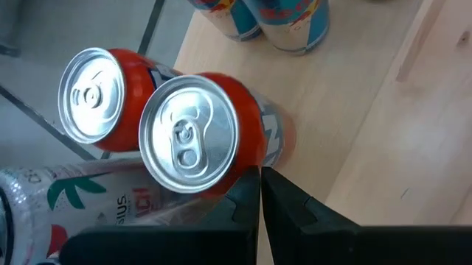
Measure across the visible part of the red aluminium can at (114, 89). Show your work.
Actual span ≈ 5.7 cm
Endpoints: (91, 143), (131, 51)
Span in pixels = √((131 − 91)² + (143 − 51)²) = 100 px
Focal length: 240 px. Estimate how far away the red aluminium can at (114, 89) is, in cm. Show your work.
Depth = focal length × actual span ÷ span in pixels = 240 × 5.7 ÷ 100 = 13.7 cm
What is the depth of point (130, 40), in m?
1.589
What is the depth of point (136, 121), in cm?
13.2
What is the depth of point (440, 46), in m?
0.288
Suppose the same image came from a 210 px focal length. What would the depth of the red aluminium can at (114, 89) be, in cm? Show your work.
Depth = focal length × actual span ÷ span in pixels = 210 × 5.7 ÷ 100 = 12.0 cm
